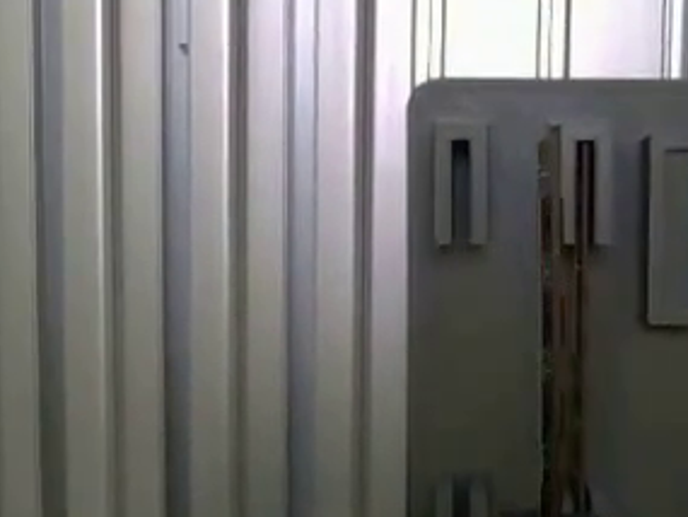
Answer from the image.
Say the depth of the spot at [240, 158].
Maybe 30.7 cm.
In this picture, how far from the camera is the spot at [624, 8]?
Around 28.8 cm.
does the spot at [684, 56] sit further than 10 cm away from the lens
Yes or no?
Yes
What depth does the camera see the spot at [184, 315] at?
Close to 31.4 cm.
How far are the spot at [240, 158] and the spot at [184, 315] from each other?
About 5.3 cm.
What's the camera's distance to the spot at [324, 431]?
The spot at [324, 431] sits about 31.2 cm away.
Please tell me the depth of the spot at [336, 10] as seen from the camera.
The camera is 29.9 cm from the spot at [336, 10].
